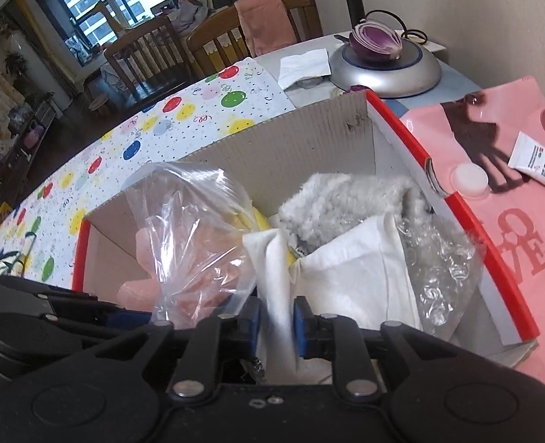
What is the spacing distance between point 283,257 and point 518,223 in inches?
9.30

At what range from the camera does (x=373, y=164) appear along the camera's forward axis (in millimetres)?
275

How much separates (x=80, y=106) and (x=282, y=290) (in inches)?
177.86

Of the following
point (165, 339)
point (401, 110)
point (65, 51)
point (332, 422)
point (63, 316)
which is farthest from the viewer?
point (65, 51)

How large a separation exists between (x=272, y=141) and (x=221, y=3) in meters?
1.906

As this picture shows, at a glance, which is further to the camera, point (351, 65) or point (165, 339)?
point (351, 65)

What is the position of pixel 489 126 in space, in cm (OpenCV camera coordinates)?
(24.6, -11.2, 25.3)

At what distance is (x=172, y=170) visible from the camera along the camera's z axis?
0.183m

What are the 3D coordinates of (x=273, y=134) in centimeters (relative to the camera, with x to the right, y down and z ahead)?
(0.0, -7.1, 23.1)

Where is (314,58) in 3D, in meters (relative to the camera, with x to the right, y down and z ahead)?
(0.073, -0.294, 0.463)

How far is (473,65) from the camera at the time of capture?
1.186 ft

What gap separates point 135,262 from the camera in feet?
0.986

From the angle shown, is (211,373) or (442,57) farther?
(442,57)

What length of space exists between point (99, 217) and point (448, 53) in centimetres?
60.3

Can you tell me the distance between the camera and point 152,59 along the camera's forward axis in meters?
1.536

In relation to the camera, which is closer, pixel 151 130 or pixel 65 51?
pixel 151 130

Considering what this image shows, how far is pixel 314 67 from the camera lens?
0.428 m

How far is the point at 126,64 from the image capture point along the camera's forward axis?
1514mm

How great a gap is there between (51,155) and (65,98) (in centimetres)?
162.7

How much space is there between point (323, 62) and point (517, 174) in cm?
34.7

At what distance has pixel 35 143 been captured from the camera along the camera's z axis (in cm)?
279.1

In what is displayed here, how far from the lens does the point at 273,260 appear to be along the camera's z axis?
0.445ft

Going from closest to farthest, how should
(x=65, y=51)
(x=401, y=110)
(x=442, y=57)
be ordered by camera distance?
(x=401, y=110)
(x=442, y=57)
(x=65, y=51)
